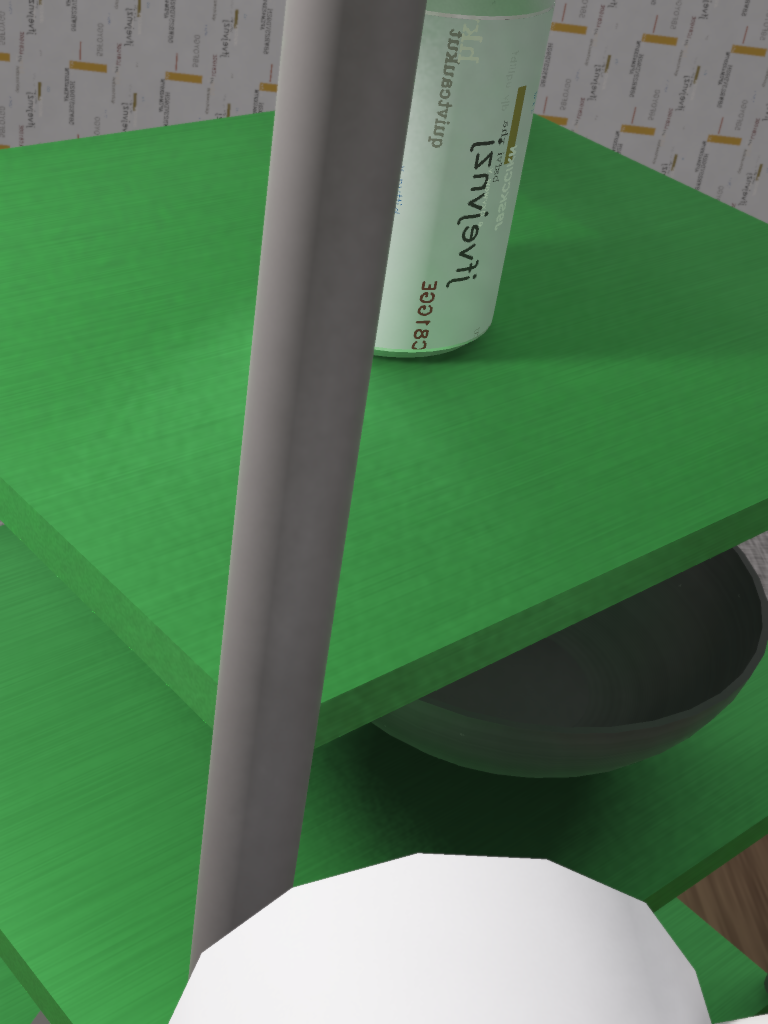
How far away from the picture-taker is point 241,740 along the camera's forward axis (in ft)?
0.977

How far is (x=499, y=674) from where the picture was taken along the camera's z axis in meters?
0.601

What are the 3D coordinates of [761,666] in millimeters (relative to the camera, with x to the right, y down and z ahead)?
(162, 67, 637)

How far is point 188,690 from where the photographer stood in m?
0.329

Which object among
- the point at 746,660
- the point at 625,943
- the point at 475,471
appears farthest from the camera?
the point at 746,660

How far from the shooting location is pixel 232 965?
0.255m

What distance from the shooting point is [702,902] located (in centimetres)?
76.8

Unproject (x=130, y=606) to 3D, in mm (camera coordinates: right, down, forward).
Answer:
(-58, 22, 339)

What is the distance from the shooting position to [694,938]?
73.0cm

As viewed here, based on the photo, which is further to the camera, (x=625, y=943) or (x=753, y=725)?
(x=753, y=725)

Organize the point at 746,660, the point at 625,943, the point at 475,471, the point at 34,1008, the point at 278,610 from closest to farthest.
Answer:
1. the point at 625,943
2. the point at 278,610
3. the point at 475,471
4. the point at 746,660
5. the point at 34,1008

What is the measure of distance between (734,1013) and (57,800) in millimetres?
357

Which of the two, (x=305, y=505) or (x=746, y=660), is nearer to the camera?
(x=305, y=505)

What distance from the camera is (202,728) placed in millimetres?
556

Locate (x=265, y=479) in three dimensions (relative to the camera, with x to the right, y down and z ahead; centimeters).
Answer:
(-2.1, -0.6, 26.4)

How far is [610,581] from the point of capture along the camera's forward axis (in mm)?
379

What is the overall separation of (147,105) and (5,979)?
2.011 meters

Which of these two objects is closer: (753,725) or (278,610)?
(278,610)

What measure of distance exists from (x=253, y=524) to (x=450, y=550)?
0.111m

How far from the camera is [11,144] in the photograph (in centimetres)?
247.0

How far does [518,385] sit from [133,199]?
0.555ft

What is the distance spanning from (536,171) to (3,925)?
35.8 cm

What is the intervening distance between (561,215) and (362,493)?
22.9cm
